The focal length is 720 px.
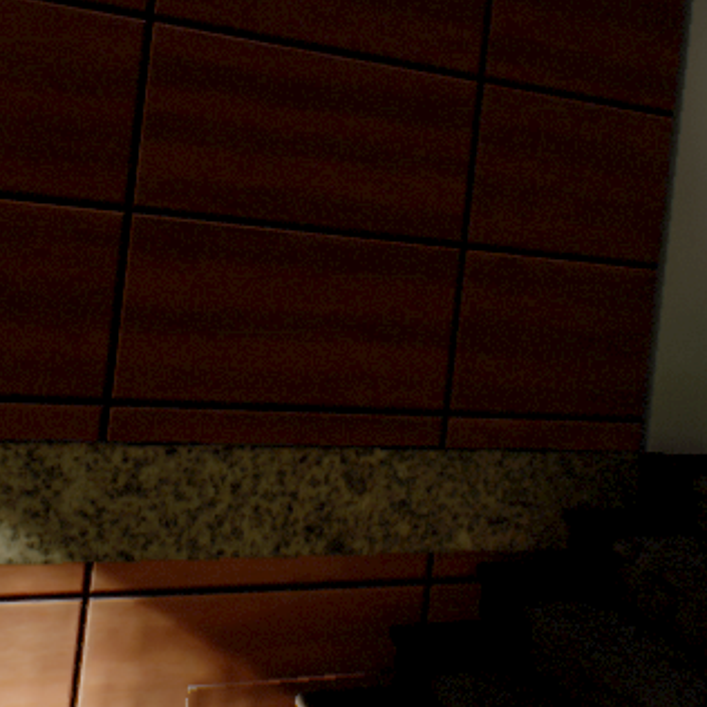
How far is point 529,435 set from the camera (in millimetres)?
2420

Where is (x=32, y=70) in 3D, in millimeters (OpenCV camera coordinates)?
(-788, -691, 1572)

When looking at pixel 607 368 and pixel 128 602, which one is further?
pixel 607 368

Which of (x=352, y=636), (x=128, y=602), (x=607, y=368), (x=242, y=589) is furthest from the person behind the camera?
(x=607, y=368)

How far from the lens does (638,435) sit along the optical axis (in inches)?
103

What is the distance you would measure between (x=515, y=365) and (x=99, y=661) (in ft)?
4.72

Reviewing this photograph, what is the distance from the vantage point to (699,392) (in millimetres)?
2645

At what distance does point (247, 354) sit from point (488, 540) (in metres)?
0.96

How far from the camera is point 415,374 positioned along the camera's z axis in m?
2.20

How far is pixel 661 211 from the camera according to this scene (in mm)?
2487

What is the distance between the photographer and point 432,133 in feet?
6.82

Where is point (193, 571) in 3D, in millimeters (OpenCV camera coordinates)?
(-445, 569, 2025)

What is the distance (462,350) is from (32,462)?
49.3 inches

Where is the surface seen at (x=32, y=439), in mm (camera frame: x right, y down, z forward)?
(-807, 212, 1759)

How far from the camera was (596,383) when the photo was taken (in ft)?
8.19

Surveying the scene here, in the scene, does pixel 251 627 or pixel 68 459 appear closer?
pixel 68 459

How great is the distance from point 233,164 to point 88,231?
16.7 inches

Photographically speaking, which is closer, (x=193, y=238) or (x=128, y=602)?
(x=193, y=238)

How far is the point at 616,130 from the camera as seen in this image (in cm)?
236

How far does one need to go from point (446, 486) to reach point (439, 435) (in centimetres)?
15

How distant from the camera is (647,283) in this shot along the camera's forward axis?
2515 mm

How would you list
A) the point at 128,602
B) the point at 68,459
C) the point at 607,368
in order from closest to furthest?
the point at 68,459, the point at 128,602, the point at 607,368

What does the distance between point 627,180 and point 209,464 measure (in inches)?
62.6
